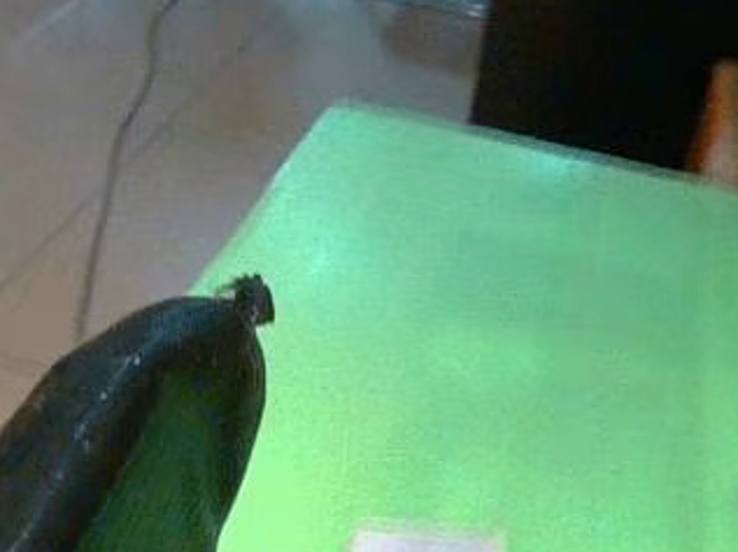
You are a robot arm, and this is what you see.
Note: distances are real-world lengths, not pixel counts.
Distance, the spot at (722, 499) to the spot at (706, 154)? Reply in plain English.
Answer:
My estimate is 501 millimetres.
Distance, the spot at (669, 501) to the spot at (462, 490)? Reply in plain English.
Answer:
My estimate is 79 millimetres.
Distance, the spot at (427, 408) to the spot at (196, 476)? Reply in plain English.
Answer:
My estimate is 294 millimetres.
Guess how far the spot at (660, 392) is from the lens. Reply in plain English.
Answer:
Around 395 millimetres.
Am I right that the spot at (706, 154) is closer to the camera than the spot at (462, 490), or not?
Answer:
No
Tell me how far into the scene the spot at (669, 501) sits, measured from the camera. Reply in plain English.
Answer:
348 millimetres from the camera.
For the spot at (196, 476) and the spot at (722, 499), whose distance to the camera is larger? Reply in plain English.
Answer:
The spot at (722, 499), by depth.
